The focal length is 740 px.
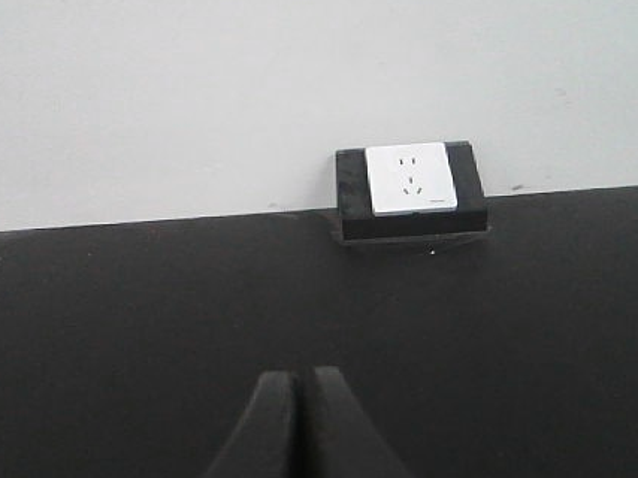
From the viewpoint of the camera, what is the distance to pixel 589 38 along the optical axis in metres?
0.767

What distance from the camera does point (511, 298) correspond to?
62.8 centimetres

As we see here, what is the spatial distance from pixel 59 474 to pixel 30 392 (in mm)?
101

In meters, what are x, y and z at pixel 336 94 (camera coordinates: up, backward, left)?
(0.154, -0.778, -0.019)

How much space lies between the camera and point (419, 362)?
550 millimetres

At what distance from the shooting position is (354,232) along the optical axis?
2.446 ft

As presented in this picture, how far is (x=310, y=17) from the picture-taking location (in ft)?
2.429

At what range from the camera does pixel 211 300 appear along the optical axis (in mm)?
651

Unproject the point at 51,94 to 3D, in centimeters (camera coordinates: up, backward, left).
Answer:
(15.1, -75.7, 27.9)

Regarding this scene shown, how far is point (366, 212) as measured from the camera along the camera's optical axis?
29.16 inches

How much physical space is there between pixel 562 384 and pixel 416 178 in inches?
11.85

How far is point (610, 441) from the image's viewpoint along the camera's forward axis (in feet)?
1.517

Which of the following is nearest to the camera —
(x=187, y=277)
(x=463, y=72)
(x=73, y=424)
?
(x=73, y=424)

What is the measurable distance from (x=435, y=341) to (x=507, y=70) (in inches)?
13.56

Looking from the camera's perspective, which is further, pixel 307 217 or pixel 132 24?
pixel 307 217

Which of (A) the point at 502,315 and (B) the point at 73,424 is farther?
(A) the point at 502,315

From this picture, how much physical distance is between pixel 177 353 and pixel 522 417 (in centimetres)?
26.4

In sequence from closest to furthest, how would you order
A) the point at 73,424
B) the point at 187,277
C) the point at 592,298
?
1. the point at 73,424
2. the point at 592,298
3. the point at 187,277

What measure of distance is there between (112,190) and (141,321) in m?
0.235

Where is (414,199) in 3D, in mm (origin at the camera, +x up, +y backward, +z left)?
(40, -745, -97)

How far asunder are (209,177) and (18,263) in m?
0.218

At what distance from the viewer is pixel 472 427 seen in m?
0.481
